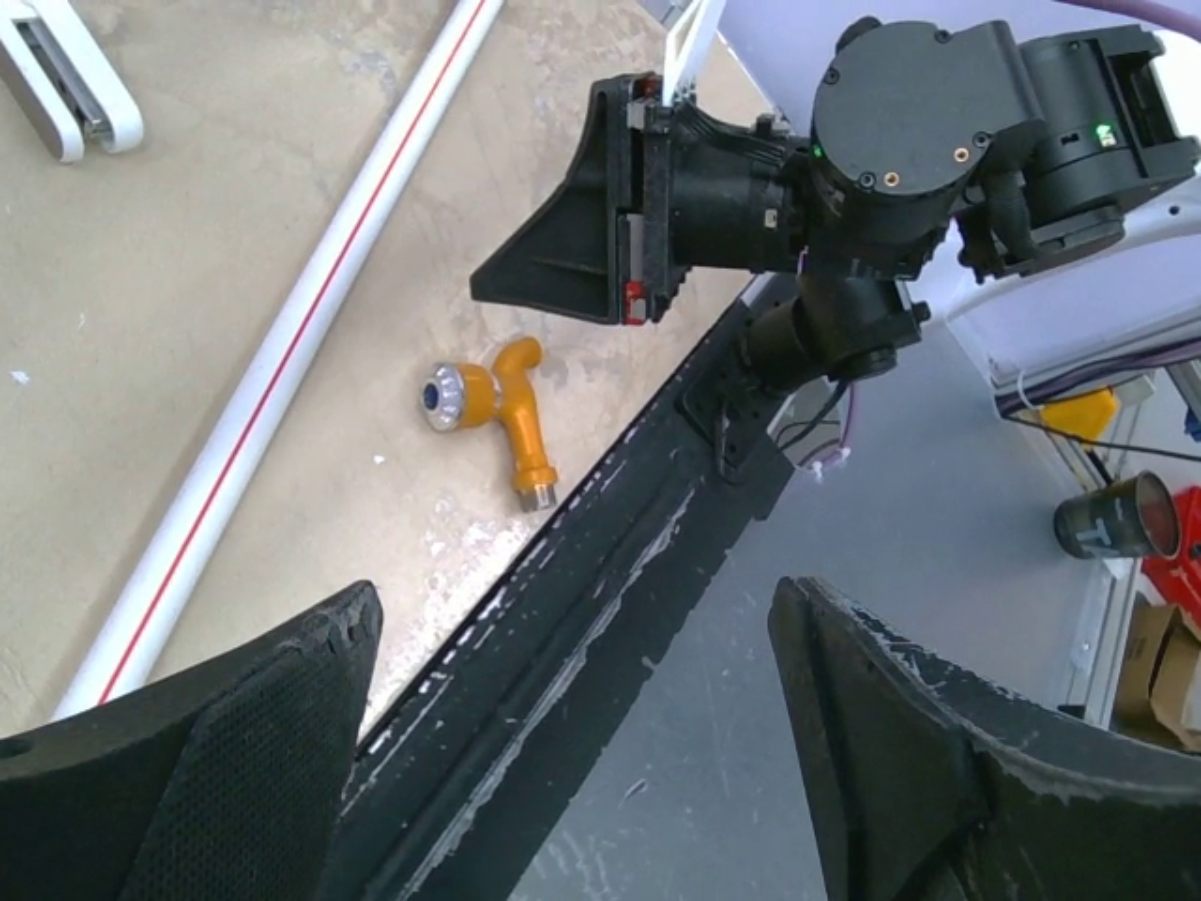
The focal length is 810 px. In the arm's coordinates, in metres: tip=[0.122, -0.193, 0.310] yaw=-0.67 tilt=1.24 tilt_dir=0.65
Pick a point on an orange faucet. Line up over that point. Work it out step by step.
Orange faucet: pixel (471, 395)
Spot straight below the gripper: (247, 677)
Offset right in the picture ≈ 0.091 m
Offset up in the picture ≈ 0.157 m
Picture right, in the arm's axes = (cos(yaw), sin(yaw)) = (cos(-0.67), sin(-0.67)) = (0.784, -0.621)
Picture up, in the arm's axes = (-sin(yaw), cos(yaw)) = (0.621, 0.784)
Move = offset right × picture right + offset up × picture up = 0.091 × (0.784, -0.621) + 0.157 × (0.621, 0.784) = (0.169, 0.067) m
New position = tip + move = (0.122, -0.193) + (0.169, 0.067) = (0.291, -0.126) m
Distance to move = √(0.169² + 0.067²) = 0.182 m
Lined up to begin with (within 0.02 m)? 0.182 ≥ 0.02, so no
